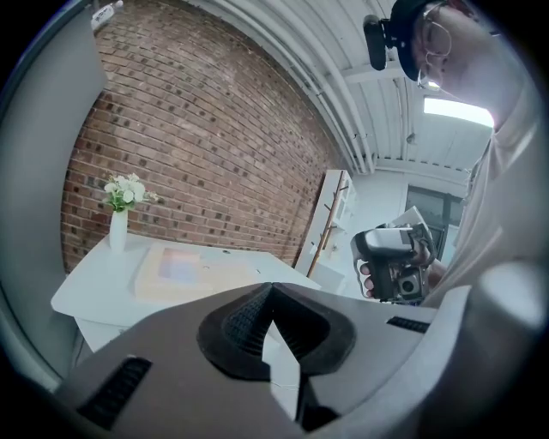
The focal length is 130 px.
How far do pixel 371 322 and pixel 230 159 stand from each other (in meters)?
0.981

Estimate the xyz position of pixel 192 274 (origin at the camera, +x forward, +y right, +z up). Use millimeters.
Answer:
(478, -341, -235)

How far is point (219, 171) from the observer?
804mm

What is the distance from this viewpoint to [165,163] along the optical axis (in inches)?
22.85

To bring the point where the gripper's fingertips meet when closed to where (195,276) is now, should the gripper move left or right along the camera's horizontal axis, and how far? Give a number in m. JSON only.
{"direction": "left", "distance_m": 0.335}

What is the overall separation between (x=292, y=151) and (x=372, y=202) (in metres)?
2.016

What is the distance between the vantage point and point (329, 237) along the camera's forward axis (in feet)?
6.408

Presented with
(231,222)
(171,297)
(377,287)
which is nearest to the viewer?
(377,287)

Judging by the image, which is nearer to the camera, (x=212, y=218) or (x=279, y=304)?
(x=279, y=304)

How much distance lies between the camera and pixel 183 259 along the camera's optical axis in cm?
55.9

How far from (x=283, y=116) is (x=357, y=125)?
107.1cm

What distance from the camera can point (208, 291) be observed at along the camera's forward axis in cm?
36.8

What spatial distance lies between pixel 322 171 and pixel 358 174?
145.0 cm

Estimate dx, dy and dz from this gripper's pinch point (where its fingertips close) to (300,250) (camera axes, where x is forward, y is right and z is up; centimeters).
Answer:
(160.7, 37.8, -36.8)

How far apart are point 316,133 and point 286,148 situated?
623 mm

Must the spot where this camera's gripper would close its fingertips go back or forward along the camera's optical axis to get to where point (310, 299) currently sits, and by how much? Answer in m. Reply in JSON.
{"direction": "back", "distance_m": 0.034}

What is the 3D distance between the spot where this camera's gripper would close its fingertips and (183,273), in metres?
0.540

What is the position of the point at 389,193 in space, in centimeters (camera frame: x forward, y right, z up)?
(196.9, 227.3, 51.9)

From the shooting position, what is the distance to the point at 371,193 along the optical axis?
2179 mm

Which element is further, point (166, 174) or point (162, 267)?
point (166, 174)

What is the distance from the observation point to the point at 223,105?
678 millimetres

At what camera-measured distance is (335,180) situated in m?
1.489

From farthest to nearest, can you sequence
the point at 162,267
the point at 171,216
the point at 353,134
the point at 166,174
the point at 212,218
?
1. the point at 353,134
2. the point at 212,218
3. the point at 171,216
4. the point at 166,174
5. the point at 162,267

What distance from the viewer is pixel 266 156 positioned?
101.9 centimetres

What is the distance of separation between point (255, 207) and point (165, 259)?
2.443 ft

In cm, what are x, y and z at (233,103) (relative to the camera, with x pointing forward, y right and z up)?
(71.6, -27.6, 83.7)

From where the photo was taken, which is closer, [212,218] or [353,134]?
[212,218]
